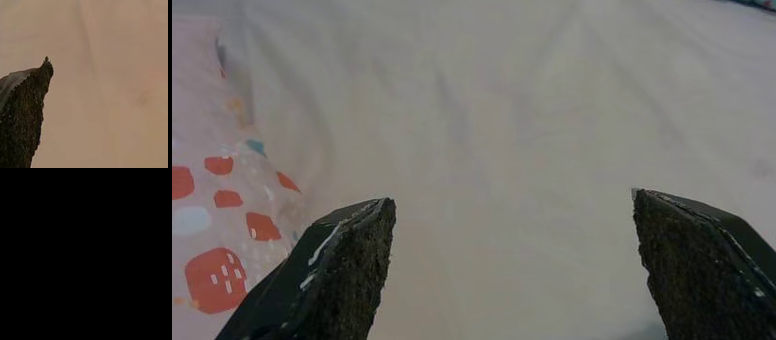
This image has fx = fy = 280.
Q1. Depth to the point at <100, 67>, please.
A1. 458 millimeters

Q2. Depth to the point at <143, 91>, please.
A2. 426 millimeters

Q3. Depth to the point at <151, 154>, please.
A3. 381 millimeters

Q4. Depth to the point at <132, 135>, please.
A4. 396 millimeters

